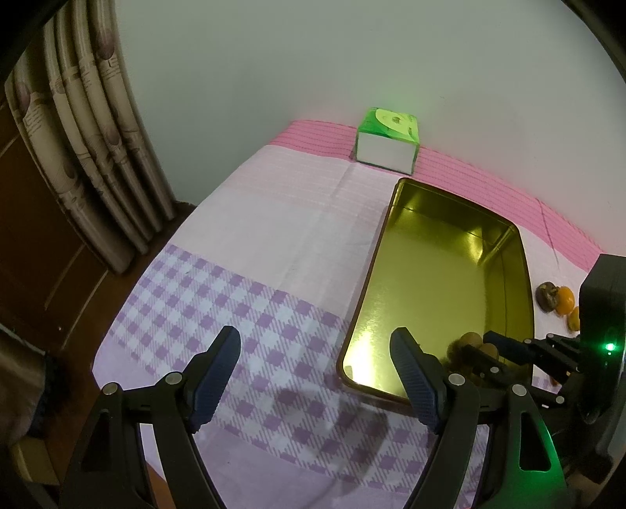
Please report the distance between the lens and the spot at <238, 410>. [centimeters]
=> 16.6 cm.
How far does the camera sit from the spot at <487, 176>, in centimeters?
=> 36.0 cm.
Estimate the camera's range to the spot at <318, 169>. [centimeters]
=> 34.4 cm.
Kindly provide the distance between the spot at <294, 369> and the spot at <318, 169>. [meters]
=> 0.280 m.
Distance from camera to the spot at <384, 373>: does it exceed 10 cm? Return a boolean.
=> True
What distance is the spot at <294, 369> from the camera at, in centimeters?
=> 18.7 cm.
